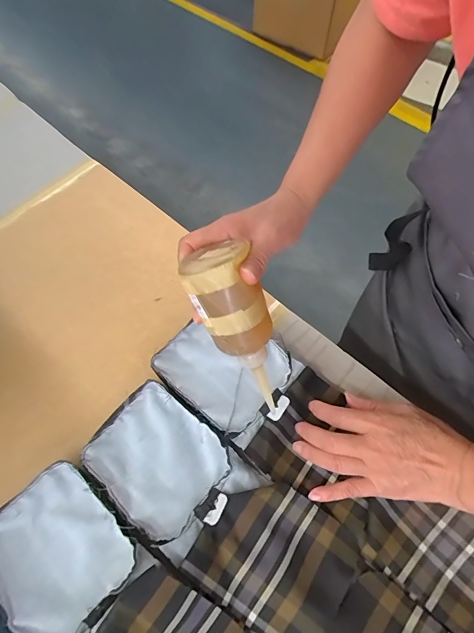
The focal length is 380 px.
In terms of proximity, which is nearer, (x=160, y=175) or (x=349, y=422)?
(x=349, y=422)

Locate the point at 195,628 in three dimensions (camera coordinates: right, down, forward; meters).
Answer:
(-0.035, 0.267, 0.327)

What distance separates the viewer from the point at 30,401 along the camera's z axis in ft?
1.40

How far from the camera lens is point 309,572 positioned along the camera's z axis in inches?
13.82

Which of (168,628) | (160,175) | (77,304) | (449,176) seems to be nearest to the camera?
(449,176)

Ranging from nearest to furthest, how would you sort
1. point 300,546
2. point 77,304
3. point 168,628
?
point 168,628 < point 300,546 < point 77,304

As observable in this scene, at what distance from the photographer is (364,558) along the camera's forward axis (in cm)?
36.2

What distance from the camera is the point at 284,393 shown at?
416 millimetres

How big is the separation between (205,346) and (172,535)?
0.19 meters

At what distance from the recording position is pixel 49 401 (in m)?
0.43

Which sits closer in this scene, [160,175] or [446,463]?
[446,463]

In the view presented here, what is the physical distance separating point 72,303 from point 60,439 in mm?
166

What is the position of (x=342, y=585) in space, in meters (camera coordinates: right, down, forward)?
(0.096, 0.245, 0.349)

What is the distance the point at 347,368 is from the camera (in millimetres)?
446

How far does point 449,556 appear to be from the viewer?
1.155 ft

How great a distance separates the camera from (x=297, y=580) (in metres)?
0.35

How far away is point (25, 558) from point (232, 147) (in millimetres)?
2457

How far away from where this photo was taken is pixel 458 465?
326 millimetres

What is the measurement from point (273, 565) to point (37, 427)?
0.28m

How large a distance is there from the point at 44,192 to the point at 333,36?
184.1 centimetres

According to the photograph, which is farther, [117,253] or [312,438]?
[117,253]

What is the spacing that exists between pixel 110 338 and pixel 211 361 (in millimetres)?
130

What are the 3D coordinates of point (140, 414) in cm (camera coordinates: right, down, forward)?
(-10.2, 10.4, 40.5)
